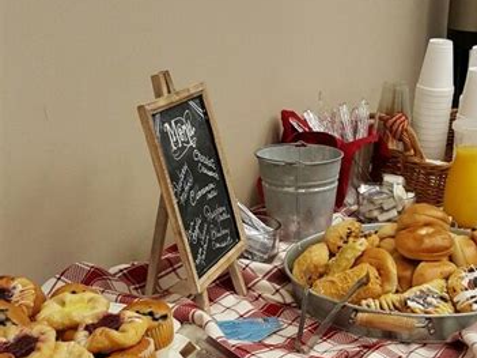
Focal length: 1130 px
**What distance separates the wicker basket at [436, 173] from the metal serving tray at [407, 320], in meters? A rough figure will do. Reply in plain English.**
I'd say 0.6 metres.

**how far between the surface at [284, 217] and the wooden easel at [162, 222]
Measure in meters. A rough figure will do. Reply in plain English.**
Looks like 0.4 metres.

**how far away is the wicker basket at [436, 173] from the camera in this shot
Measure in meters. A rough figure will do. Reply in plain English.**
Roughly 2.2 metres.

